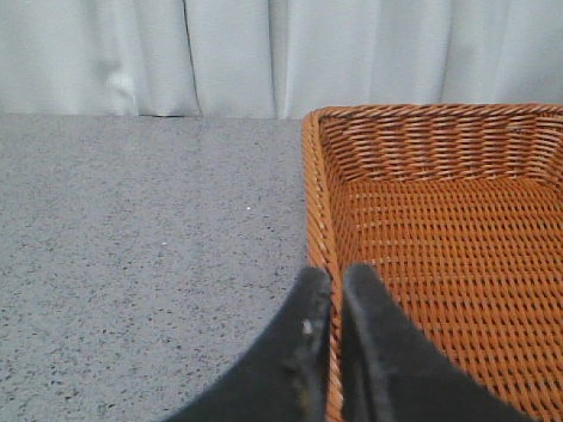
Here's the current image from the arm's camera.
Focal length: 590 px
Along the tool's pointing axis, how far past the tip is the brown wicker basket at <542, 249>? Around 25.9 centimeters forward.
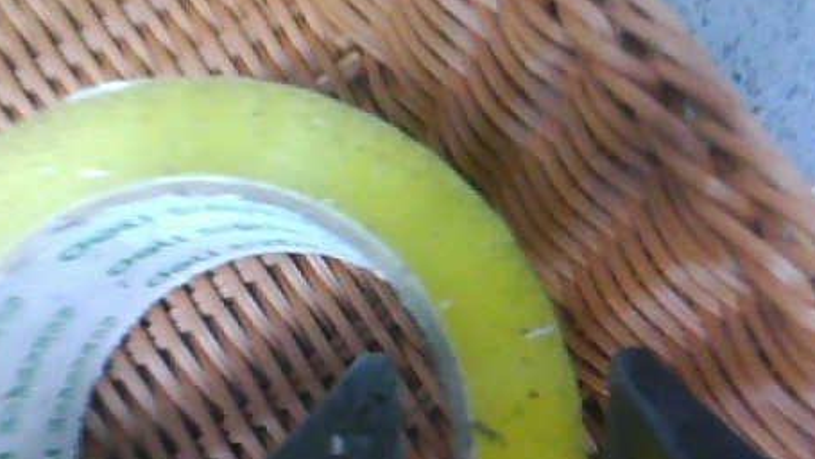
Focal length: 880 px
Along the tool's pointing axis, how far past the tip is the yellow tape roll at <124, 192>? Around 2.3 centimeters forward.
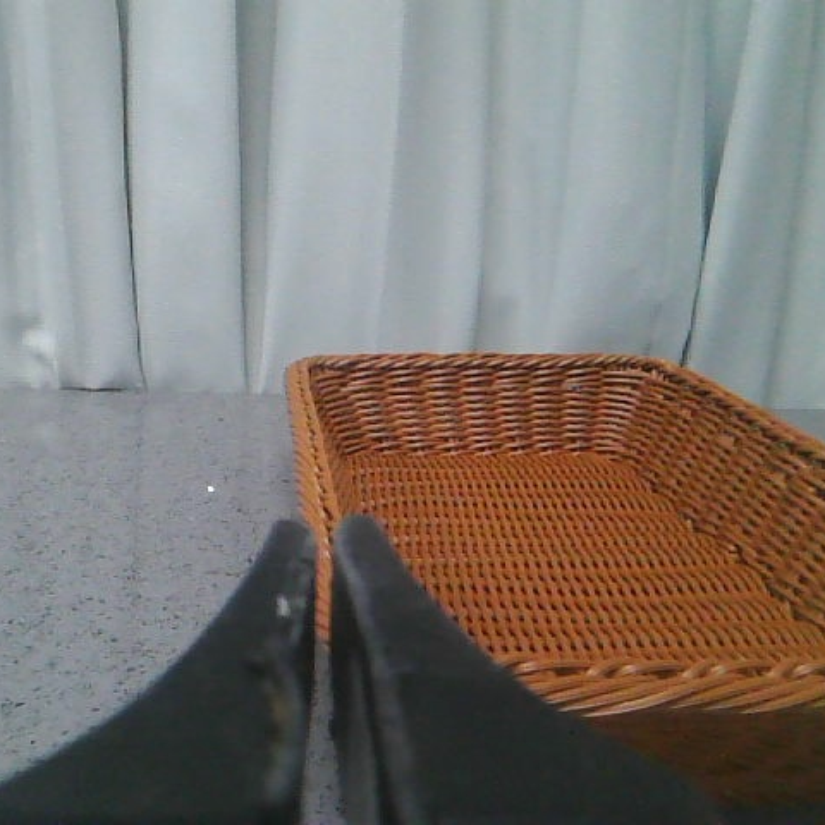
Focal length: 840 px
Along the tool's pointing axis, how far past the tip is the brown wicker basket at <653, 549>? Around 24.5 centimeters forward.
